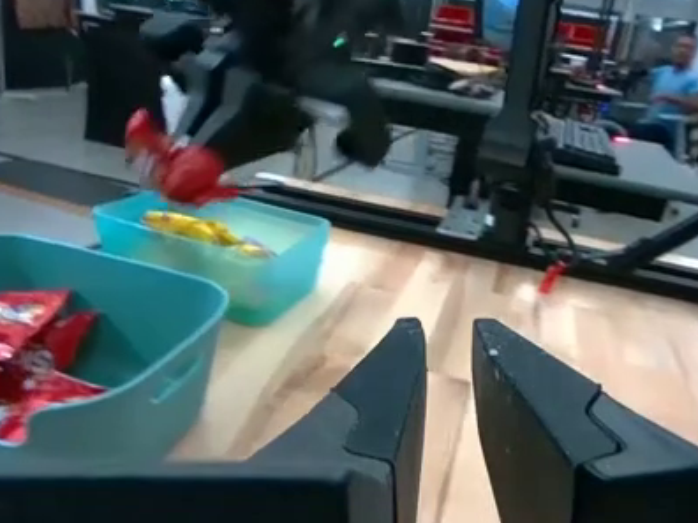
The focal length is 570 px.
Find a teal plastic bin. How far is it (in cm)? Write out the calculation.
Location: (270, 282)
Opposite edges: (97, 226), (316, 279)
Size in pixels = √((316 - 97)² + (279 - 226)²) = 225 px
Actual size ≈ 19.7 cm
Depth = focal length · actual size / size in pixels = 570 · 19.7 / 225 = 49.9 cm
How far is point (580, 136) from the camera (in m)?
1.17
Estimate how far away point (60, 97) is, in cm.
541.7
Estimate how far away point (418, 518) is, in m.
0.31
